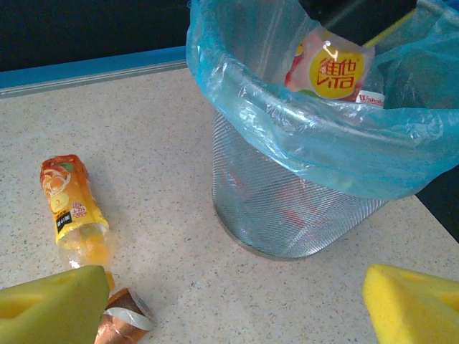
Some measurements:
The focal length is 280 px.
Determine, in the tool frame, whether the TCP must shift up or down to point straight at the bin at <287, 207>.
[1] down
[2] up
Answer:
1
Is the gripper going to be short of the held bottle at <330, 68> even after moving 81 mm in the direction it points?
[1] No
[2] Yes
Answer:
2
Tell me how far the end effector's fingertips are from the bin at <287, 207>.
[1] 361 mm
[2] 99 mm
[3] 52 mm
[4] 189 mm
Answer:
4
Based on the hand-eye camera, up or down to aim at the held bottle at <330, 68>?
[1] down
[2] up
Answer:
2
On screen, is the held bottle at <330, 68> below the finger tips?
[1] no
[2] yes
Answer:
1
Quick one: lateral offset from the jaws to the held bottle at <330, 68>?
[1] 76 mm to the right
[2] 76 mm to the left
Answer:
1
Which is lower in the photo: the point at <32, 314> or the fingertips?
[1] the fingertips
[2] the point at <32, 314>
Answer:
2
